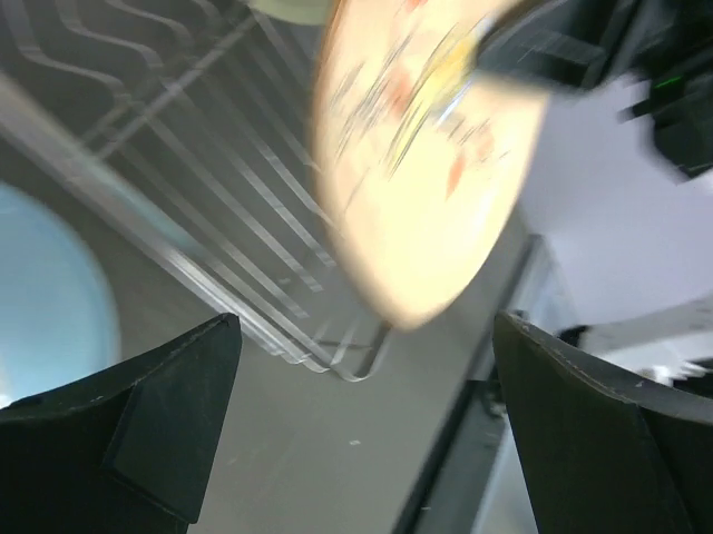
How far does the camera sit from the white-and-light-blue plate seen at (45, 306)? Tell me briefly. Estimated at 0.255 m.
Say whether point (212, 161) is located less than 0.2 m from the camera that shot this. no
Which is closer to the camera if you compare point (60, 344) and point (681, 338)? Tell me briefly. Point (60, 344) sits closer.
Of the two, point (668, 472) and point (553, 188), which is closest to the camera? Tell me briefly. Looks like point (668, 472).
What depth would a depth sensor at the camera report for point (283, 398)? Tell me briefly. I'd say 0.387 m.
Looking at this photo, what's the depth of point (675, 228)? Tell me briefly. The camera is 0.765 m from point (675, 228).
